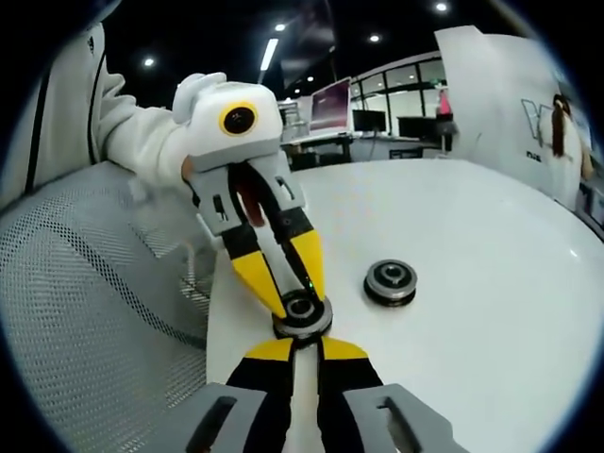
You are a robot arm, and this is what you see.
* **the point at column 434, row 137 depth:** 1826 millimetres
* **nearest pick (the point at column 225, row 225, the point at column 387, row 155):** the point at column 225, row 225
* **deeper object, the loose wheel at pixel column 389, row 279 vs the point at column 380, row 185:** the point at column 380, row 185
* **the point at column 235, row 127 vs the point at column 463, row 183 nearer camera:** the point at column 235, row 127
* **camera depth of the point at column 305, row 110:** 4141 millimetres
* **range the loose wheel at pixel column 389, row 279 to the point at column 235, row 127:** 156 millimetres
